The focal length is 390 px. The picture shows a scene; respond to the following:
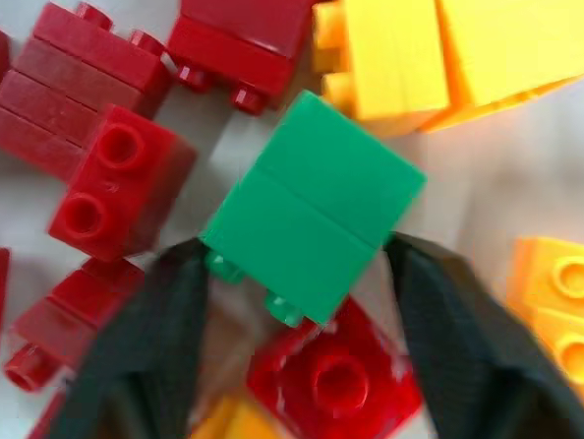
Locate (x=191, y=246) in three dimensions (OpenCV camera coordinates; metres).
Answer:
(-0.024, 0.006, 0.090)

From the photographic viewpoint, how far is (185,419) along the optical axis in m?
0.079

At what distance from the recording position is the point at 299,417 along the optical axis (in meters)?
0.094

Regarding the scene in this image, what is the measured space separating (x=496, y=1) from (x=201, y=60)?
0.222ft

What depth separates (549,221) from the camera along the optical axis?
11.2 centimetres

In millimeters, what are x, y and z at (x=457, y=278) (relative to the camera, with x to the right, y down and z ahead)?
(32, 11, 77)

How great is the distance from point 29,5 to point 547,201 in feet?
0.526

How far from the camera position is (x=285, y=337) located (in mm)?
100

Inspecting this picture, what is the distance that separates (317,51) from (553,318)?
8.5 cm

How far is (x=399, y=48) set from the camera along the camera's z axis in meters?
0.083

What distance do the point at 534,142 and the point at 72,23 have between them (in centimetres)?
12.7

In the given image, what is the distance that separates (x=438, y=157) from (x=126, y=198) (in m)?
0.083

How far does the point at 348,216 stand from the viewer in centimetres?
8.4

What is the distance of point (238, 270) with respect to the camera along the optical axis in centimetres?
8.9

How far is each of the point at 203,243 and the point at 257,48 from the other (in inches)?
1.93

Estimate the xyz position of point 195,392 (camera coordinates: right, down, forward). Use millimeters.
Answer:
(-22, 38, 86)

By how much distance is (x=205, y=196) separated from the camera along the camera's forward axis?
0.361 feet

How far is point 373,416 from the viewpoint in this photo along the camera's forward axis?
0.310ft
